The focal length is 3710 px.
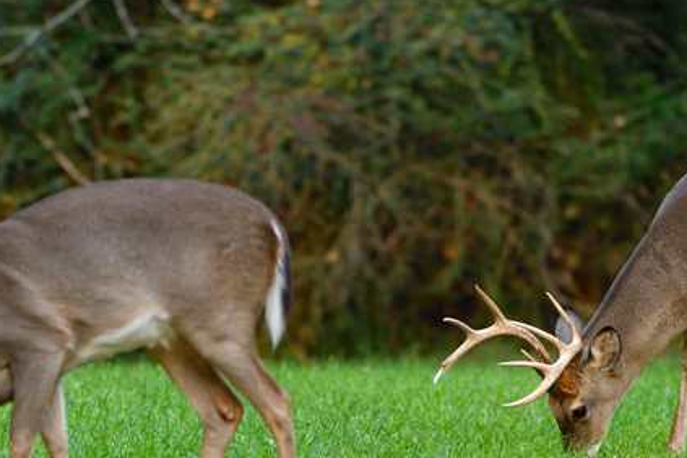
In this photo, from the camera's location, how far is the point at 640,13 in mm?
38125

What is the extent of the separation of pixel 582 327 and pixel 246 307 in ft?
18.8

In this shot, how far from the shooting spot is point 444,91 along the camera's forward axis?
110 feet

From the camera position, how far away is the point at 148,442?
658 inches

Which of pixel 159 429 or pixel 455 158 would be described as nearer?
pixel 159 429

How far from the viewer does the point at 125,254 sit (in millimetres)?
12108

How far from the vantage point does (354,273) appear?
32.8 meters

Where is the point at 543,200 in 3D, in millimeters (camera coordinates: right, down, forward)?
(1819, -259, 33751)

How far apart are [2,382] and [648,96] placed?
78.1 ft

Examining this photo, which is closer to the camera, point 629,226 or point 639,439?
point 639,439

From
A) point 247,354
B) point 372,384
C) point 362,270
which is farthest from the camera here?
point 362,270

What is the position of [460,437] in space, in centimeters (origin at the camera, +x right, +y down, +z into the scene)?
(55, 99, 1749)

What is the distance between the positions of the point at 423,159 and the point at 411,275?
112cm

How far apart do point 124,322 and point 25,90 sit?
23747mm

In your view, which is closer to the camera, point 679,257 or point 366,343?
point 679,257

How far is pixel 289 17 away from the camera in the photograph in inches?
1281

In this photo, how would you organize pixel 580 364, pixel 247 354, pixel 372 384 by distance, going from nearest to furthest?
pixel 247 354 → pixel 580 364 → pixel 372 384

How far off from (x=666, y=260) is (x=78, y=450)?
113 inches

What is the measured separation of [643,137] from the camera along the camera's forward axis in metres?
34.6

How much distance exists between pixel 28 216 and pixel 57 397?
2.41 feet

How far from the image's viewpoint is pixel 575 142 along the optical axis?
1319 inches

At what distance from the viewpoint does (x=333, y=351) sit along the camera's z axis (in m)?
34.6

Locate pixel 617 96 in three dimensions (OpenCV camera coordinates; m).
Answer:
(2.71, -1.31, 36.62)
